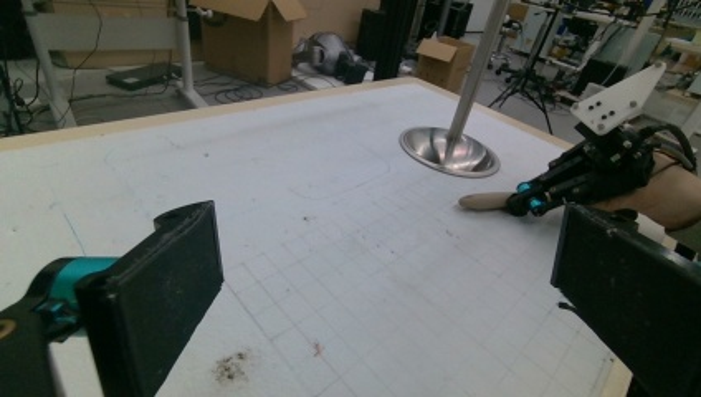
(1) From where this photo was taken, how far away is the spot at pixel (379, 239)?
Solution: 34.3 centimetres or so.
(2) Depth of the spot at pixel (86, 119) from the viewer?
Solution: 160.6 centimetres, roughly.
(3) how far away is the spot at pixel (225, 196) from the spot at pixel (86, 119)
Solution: It's about 168.0 centimetres.
